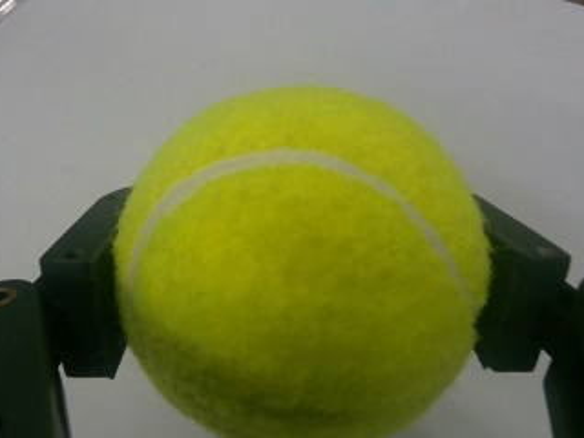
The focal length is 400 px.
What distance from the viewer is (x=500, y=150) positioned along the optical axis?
200mm

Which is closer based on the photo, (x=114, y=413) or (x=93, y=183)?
(x=114, y=413)

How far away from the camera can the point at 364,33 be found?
0.788ft

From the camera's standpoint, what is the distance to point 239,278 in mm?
60

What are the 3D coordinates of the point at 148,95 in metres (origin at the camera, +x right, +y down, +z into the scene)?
(-0.089, -0.076, 0.238)

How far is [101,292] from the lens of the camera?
70mm

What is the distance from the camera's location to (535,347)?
0.080m

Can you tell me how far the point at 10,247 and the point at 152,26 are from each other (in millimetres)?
170

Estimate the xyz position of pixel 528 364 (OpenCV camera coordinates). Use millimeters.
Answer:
(46, 28, 81)

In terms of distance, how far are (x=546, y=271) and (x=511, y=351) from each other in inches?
0.69

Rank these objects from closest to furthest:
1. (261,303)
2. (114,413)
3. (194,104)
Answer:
(261,303) → (114,413) → (194,104)

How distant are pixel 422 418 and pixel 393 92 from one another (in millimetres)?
159

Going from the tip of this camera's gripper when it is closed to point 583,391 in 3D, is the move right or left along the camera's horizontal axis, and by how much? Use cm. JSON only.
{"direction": "right", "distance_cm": 4.8}

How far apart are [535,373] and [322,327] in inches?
5.48

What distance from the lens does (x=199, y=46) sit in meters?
0.251

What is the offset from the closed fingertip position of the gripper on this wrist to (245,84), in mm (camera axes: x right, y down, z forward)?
(-27, -86, 121)

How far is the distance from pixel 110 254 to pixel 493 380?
0.152m

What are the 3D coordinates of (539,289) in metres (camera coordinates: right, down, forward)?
(0.045, 0.013, 0.076)

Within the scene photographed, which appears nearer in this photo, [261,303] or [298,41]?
[261,303]

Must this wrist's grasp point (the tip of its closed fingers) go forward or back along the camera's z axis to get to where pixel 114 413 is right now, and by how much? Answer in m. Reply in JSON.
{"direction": "forward", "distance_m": 0.051}

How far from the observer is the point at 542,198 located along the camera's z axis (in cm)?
18.9

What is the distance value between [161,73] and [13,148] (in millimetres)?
103

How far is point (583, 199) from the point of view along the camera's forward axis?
0.612 feet

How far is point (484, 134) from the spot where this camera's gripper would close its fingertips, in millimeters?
142

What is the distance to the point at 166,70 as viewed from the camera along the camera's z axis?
245mm

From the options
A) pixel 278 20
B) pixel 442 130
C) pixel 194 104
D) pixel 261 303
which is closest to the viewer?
pixel 261 303
